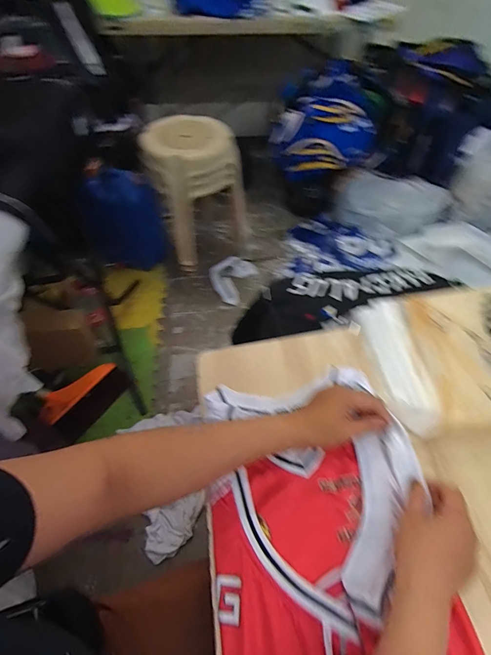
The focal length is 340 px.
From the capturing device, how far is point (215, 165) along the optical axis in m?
1.187

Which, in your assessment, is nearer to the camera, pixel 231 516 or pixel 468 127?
pixel 231 516

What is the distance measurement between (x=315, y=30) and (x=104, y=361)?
5.312ft

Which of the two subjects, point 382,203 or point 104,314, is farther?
point 382,203

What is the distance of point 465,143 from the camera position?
5.179 ft

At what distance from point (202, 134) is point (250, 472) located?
46.64 inches

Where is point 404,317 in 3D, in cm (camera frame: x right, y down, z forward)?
(24.6, -1.5, 52.9)

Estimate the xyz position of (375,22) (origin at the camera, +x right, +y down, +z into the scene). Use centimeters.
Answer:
(53.6, -126.0, 141.8)

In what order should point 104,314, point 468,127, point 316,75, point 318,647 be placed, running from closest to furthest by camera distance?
point 318,647, point 104,314, point 316,75, point 468,127

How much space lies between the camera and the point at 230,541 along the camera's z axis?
0.383 m

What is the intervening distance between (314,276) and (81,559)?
0.945m

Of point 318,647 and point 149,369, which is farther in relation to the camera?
point 149,369

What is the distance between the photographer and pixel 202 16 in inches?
53.45

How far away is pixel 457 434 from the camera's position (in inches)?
16.43

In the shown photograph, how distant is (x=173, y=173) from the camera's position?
1.210 metres

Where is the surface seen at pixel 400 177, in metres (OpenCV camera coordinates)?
(0.698, -0.674, 1.546)

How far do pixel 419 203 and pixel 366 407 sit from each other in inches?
56.16

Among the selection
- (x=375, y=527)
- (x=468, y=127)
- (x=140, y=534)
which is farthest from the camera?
(x=468, y=127)

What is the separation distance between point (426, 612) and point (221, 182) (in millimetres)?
1259

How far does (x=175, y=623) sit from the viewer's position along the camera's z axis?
0.406 meters

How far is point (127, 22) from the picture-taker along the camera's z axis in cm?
129.2

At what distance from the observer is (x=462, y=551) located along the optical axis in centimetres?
32.9

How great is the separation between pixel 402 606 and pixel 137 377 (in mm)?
1067
